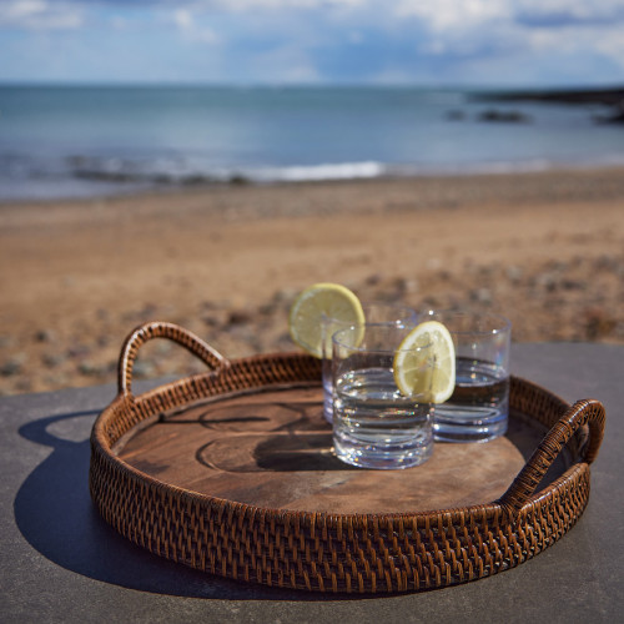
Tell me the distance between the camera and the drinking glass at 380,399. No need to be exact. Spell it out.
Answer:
nine hundred thirty millimetres
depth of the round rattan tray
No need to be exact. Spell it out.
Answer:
eight hundred eighty-two millimetres
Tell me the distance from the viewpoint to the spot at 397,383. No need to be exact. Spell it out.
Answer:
nine hundred twenty-two millimetres
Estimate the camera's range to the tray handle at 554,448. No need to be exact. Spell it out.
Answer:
eight hundred thirty-three millimetres
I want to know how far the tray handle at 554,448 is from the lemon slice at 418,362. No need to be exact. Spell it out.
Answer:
one hundred thirty-six millimetres
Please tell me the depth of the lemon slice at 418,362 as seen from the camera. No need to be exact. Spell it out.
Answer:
nine hundred twenty-one millimetres
